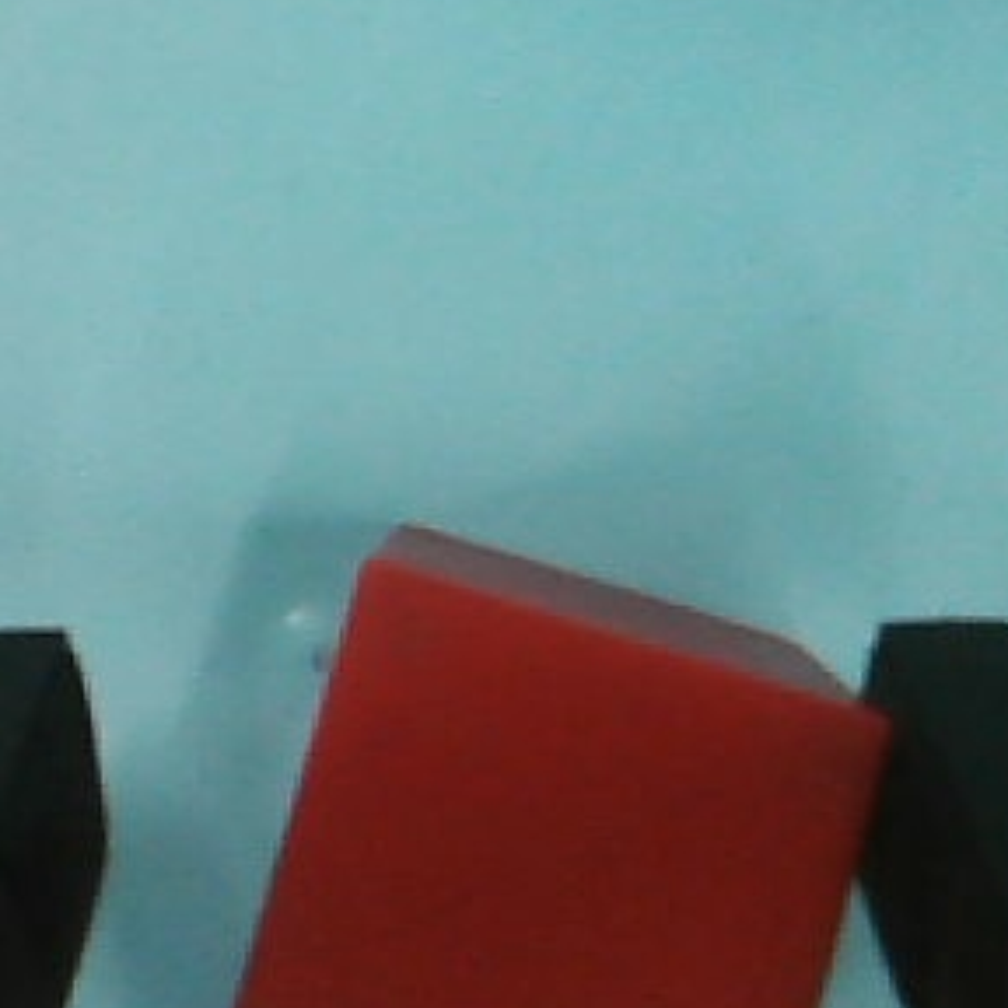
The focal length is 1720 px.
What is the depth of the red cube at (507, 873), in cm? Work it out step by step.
True size: about 3.5 cm
Edge pixels: (295, 813), (827, 965)
Apparent size = sqrt((827 - 295)^2 + (965 - 813)^2) = 553 px
Distance = focal length * true size / apparent size = 1720 * 3.5 / 553 = 10.9 cm
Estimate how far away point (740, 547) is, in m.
0.154
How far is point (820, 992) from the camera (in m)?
0.110
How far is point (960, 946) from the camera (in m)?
0.093
